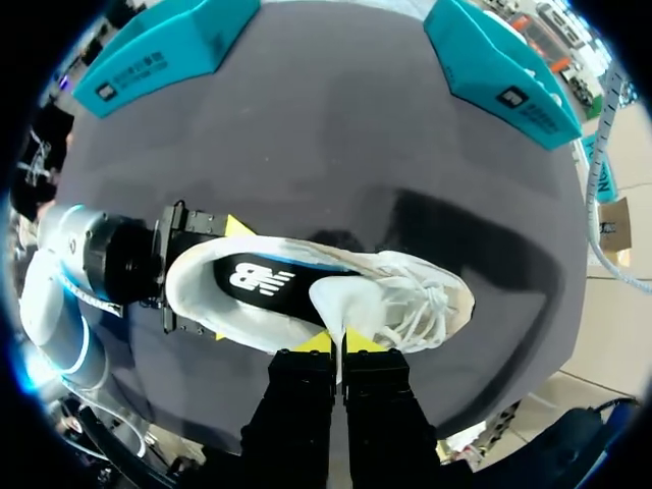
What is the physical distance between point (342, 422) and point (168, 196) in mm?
391

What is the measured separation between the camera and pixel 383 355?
0.276 ft

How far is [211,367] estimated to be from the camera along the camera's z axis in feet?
0.700

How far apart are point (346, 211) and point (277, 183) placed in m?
0.086

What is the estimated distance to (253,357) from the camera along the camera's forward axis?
0.728ft

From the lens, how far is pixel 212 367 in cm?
21.4

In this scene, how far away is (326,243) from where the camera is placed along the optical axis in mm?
236

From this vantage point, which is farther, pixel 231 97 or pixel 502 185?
pixel 502 185

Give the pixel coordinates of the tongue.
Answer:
[341, 300]

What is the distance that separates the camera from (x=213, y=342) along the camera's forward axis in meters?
0.215

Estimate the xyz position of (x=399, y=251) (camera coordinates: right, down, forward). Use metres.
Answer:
(0.071, 0.001, 0.248)

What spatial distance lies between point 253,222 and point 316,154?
0.356ft

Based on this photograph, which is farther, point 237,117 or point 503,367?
point 503,367

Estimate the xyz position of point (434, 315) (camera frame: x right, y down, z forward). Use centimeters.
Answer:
(7.9, 5.4, 16.2)

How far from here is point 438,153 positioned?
259mm

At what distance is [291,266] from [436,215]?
7.50 inches

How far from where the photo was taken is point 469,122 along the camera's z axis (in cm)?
27.1

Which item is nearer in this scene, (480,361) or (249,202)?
(249,202)
